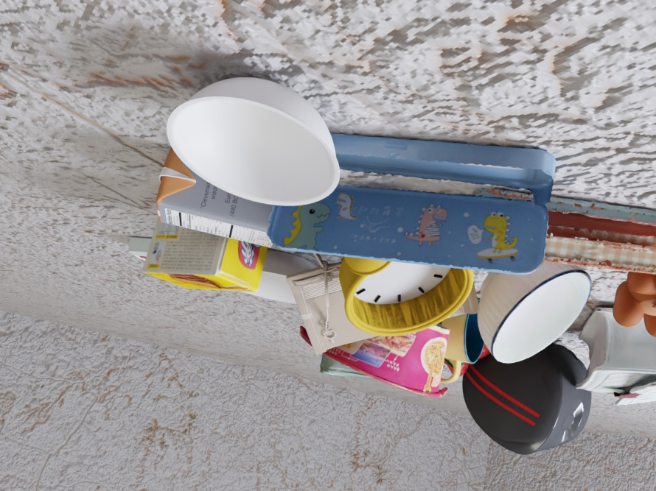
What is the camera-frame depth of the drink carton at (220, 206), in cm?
58.4
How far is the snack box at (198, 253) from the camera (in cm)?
66.7
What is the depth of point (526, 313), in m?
0.624
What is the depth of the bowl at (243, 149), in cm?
43.1
